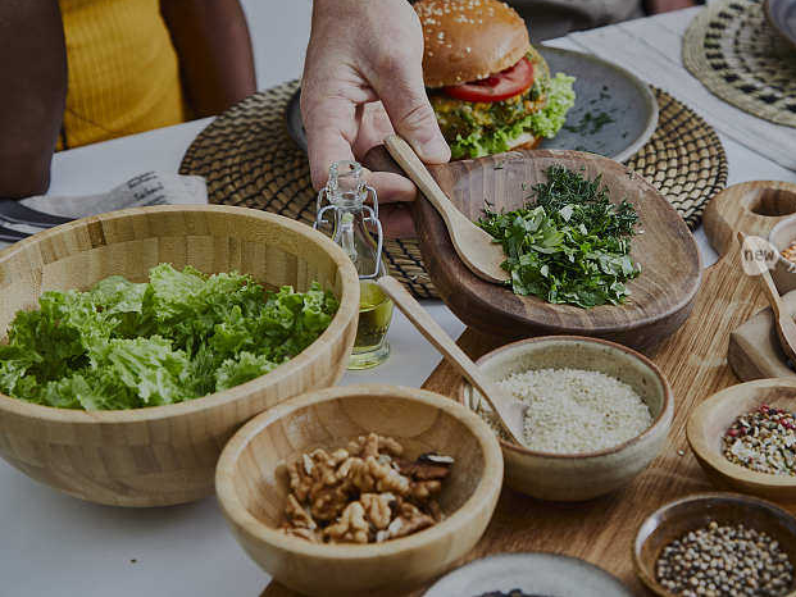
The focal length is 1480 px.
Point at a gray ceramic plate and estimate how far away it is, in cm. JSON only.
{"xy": [590, 118], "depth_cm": 110.6}
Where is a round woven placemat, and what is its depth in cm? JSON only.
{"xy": [283, 169], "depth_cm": 105.5}
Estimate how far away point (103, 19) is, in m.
1.21
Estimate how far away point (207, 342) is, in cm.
76.8
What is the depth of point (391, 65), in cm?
94.8
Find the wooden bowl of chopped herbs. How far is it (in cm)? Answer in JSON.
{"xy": [564, 249], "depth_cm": 84.4}
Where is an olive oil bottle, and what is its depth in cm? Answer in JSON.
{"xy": [360, 256], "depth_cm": 83.8}
